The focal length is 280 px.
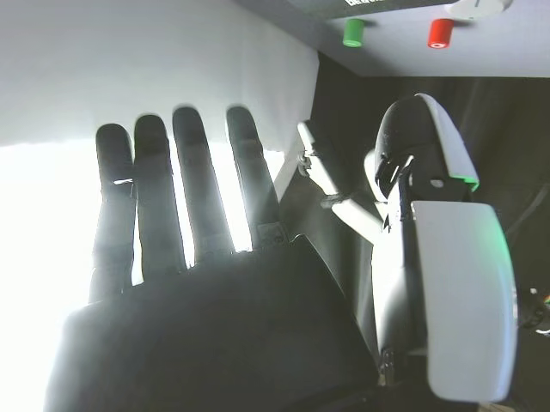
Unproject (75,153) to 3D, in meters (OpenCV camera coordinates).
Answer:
(-0.296, -0.100, 0.391)

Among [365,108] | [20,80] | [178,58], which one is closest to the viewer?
[20,80]

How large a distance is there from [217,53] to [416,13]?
1.155 ft

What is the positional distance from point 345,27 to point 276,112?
8.90 inches

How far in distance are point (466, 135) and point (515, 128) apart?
0.121m

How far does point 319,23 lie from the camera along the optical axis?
54.3cm

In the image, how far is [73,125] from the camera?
0.380 m

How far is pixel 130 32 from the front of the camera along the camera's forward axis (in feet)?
1.296

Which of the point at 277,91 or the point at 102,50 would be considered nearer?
the point at 102,50

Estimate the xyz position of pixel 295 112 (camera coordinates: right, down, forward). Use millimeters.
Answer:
(49, -282, 707)

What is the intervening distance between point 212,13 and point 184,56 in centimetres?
10.0

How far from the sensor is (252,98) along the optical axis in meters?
0.598

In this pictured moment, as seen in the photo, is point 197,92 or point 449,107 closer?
point 197,92

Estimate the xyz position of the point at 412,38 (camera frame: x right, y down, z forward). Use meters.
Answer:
(0.274, -0.367, 0.528)

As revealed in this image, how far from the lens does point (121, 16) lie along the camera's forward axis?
0.380 m

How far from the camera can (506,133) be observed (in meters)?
0.737

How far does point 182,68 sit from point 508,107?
848 millimetres

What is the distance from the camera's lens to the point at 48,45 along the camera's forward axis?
13.06 inches

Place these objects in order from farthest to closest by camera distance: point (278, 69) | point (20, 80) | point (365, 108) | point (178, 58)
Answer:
point (365, 108) > point (278, 69) > point (178, 58) > point (20, 80)

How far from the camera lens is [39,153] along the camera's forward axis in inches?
14.13

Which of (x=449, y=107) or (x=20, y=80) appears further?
(x=449, y=107)

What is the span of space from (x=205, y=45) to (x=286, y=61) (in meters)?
0.222

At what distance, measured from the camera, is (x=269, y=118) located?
0.648m
